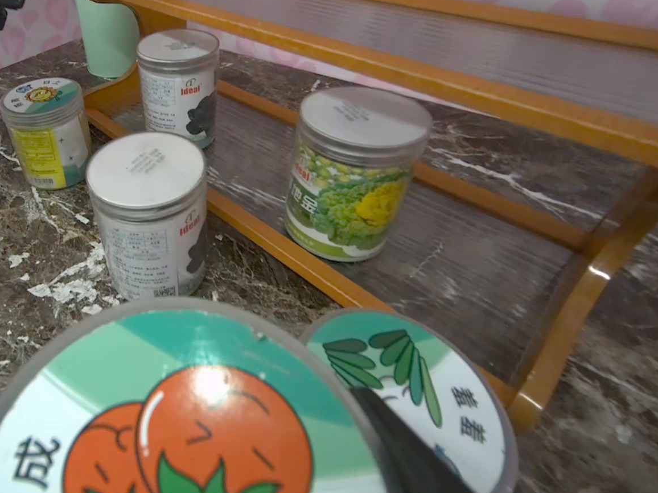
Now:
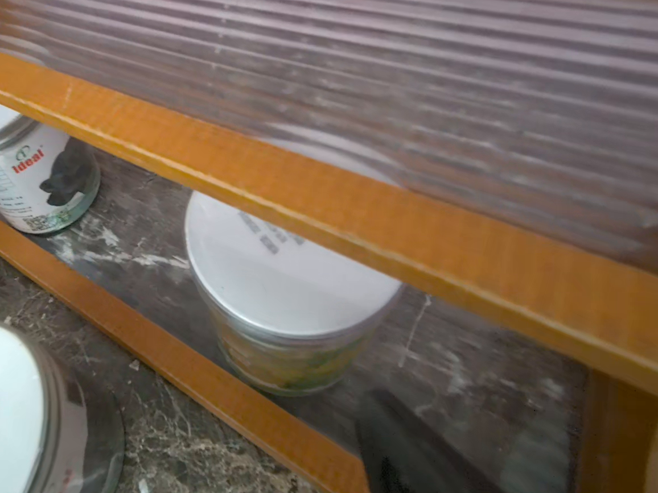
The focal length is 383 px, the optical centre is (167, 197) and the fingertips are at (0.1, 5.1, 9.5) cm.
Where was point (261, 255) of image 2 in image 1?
[344, 120]
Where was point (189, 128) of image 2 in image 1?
[325, 40]
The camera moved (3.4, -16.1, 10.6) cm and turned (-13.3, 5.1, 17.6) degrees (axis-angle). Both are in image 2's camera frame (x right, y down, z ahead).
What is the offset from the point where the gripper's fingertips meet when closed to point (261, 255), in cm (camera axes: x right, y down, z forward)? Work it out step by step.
In image 1: (344, 120)
Lens distortion: small
With the camera's turn undone = (344, 120) rotated by (13.3, -5.1, -17.6) degrees = (272, -23)
Parallax in y = -23 - 255 = -278 px
Pixels from centre = -23 - 197 = -220 px
Depth = (focal length · move down - pixels from centre · move ahead) / parallax = (383 · (-16.1) - (-220) · 10.6) / (-278) = (-6166.3 - (-2332)) / (-278) = -3834.3 / (-278) = 13.8 cm
Right of the camera ≈ 3.4 cm
Down from the camera ≈ 1.9 cm
Offset = (right, down, depth) - fingertips = (3.4, 1.9, 13.8) - (0.1, 5.1, 9.5) = (3.3, -3.2, 4.3) cm
Between the fingers? no
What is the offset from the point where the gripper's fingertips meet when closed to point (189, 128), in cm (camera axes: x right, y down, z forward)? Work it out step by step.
In image 1: (325, 40)
Lens distortion: small
With the camera's turn undone = (325, 40) rotated by (13.3, -5.1, -17.6) degrees = (232, -112)
Parallax in y = -112 - 128 = -240 px
Pixels from centre = -112 - 197 = -309 px
Depth = (focal length · move down - pixels from centre · move ahead) / parallax = (383 · (-16.1) - (-309) · 10.6) / (-240) = (-6166.3 - (-3275.4)) / (-240) = -2890.9 / (-240) = 12.0 cm
Right of the camera ≈ 0.7 cm
Down from the camera ≈ -2.0 cm
Offset = (right, down, depth) - fingertips = (0.7, -2.0, 12.0) - (0.1, 5.1, 9.5) = (0.6, -7.1, 2.5) cm
Between the fingers? no
